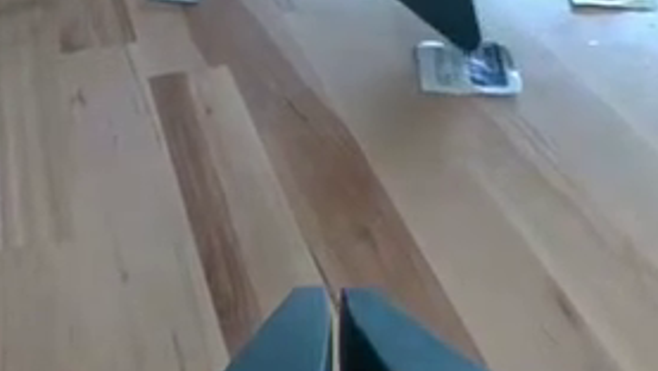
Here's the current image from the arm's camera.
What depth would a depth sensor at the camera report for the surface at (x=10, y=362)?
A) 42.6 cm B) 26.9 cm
B

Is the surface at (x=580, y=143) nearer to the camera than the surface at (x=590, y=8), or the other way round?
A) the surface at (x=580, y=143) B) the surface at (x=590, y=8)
A

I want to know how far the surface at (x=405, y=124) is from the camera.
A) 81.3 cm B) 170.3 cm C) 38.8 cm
C

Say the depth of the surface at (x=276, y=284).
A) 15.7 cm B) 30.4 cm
B

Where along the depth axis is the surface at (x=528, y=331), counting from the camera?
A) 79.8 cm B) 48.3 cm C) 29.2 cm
C

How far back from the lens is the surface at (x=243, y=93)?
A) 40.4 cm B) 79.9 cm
A

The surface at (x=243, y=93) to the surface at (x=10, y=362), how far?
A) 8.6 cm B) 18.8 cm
B

